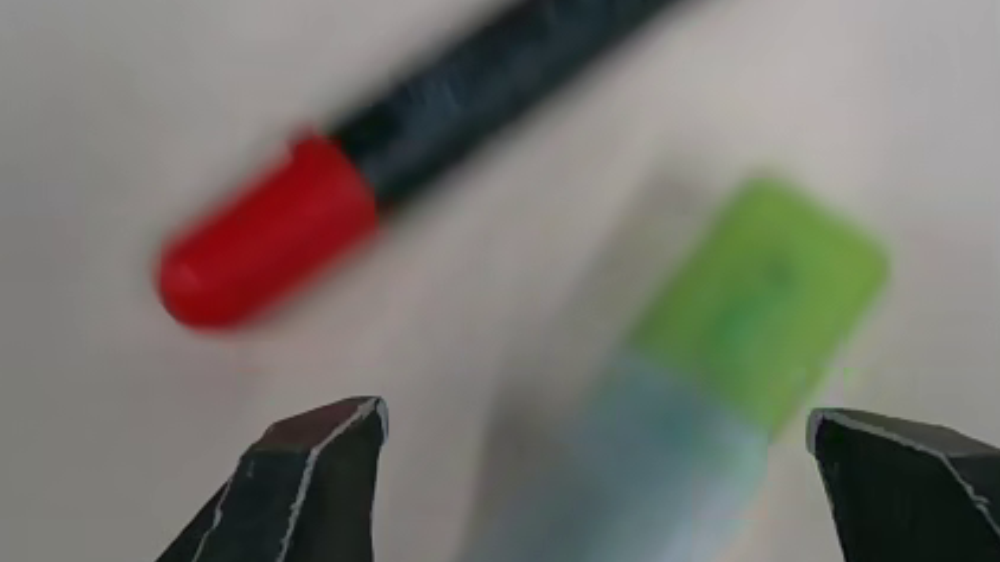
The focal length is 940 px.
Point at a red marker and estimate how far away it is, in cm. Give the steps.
Pixel: (347, 174)
Opposite edges: (445, 50), (504, 127)
Size in pixels = √((504 - 445)² + (127 - 50)²) = 97 px
True size ≈ 1.6 cm
Depth = focal length · true size / size in pixels = 940 · 1.6 / 97 = 15.5 cm
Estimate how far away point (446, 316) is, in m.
0.149
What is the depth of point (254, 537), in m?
0.068
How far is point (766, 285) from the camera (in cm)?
14.8
